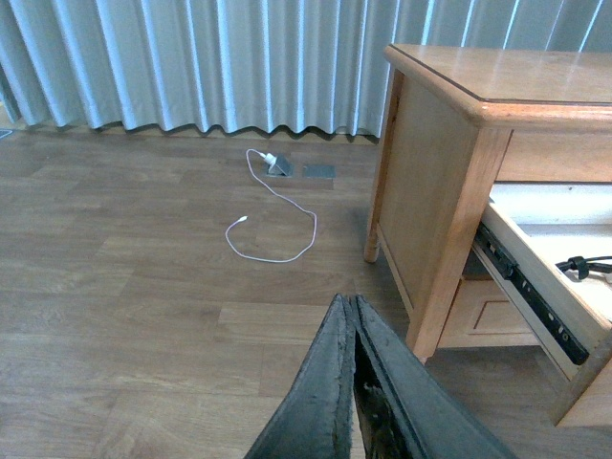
The along-axis distance from the fingertips to the drawer @ (561, 316) works out to 18.9 centimetres.
Getting the TCP in line with the drawer @ (561, 316) takes 22.9 centimetres to the right and 17.1 centimetres down.
